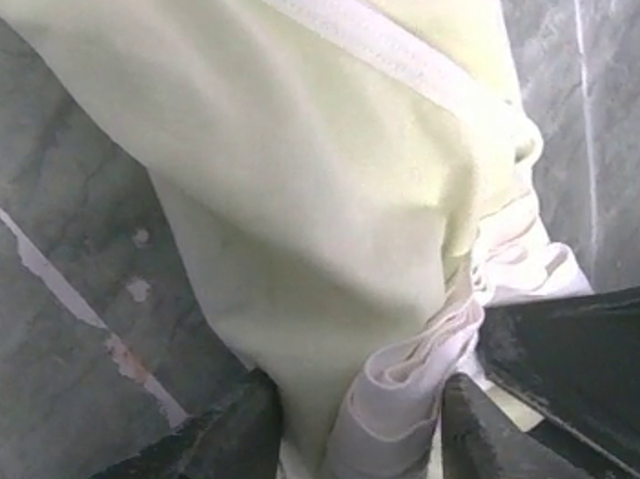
Question: Which is closest to the camera between point (28, 102) and point (451, 348)?
Answer: Point (28, 102), I think.

Question: Which is closer to where the photo was taken from, point (152, 175) or point (522, 128)?
Answer: Point (152, 175).

Question: Give the depth of point (387, 341) relative to the camera.
Answer: It's about 14.0 cm away.

